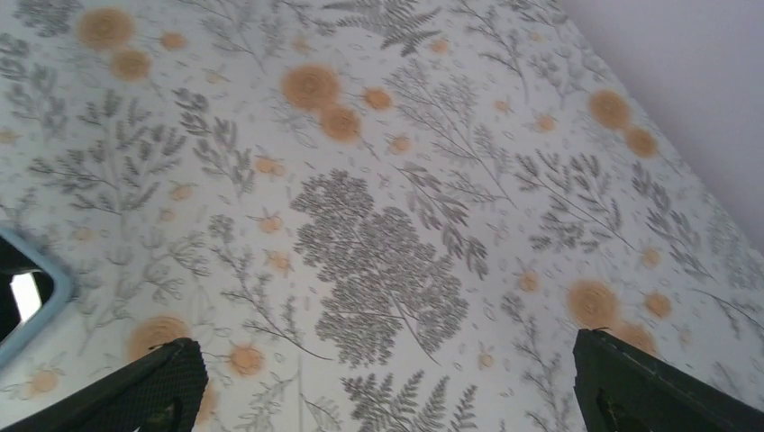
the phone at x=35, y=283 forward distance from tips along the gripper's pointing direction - 0.121 m.
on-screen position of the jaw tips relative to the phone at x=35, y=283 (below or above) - Below.
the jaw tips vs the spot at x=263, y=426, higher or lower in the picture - Higher.
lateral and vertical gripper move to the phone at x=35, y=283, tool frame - 0.222 m to the left / 0.067 m down.
